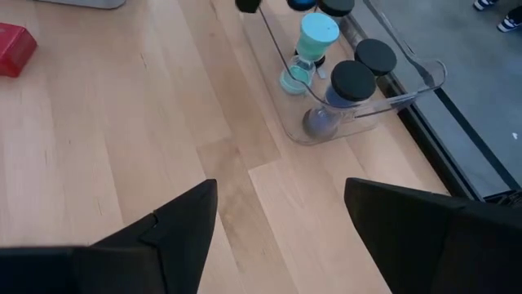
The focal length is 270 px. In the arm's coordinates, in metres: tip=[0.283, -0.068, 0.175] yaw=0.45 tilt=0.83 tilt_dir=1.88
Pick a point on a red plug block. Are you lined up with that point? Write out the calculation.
Red plug block: pixel (17, 40)
Where the gripper would land if lowered straight down: (243, 243)
Offset right in the image: about -0.269 m
Offset up in the image: about 0.211 m
Image right, in the arm's axes = (cos(yaw), sin(yaw)) = (cos(0.45), sin(0.45)) = (0.900, 0.435)
Image up, in the arm's axes = (-sin(yaw), cos(yaw)) = (-0.435, 0.900)
Move = offset right * image right + offset up * image up = -0.269 * (0.900, 0.435) + 0.211 * (-0.435, 0.900) = (-0.334, 0.073) m
Goal = tip + move = (0.283, -0.068) + (-0.334, 0.073) = (-0.051, 0.005) m
Distance to move = sqrt((-0.334)^2 + 0.073^2) = 0.342 m
Lined up (within 0.02 m)? 0.342 >= 0.02, so no
